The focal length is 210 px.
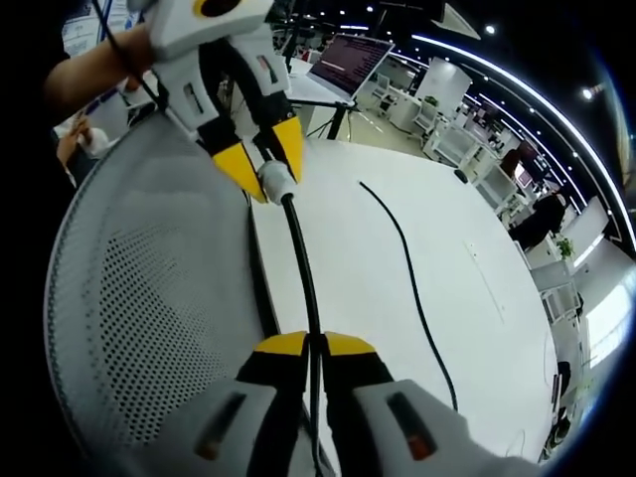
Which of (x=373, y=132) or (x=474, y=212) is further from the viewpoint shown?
(x=373, y=132)

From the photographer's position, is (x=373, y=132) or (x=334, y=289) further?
(x=373, y=132)

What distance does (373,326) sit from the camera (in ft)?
0.995

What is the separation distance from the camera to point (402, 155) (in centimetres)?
77.4

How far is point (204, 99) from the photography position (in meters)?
0.093

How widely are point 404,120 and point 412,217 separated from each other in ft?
13.659

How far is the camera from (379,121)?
3.738 metres

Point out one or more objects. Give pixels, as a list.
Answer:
- cable [300, 264]

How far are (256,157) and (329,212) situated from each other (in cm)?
23.2

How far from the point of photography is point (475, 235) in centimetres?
59.6

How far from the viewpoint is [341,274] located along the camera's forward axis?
34.5cm

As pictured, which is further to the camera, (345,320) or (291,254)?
(291,254)

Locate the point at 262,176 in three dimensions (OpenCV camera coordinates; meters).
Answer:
(-0.036, -0.043, 0.131)

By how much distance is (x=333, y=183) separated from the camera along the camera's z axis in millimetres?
491

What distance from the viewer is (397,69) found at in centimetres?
420.5

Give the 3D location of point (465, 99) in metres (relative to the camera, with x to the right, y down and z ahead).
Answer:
(4.345, -4.168, 3.956)

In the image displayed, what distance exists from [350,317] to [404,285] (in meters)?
0.138

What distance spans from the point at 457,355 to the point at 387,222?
0.337 metres
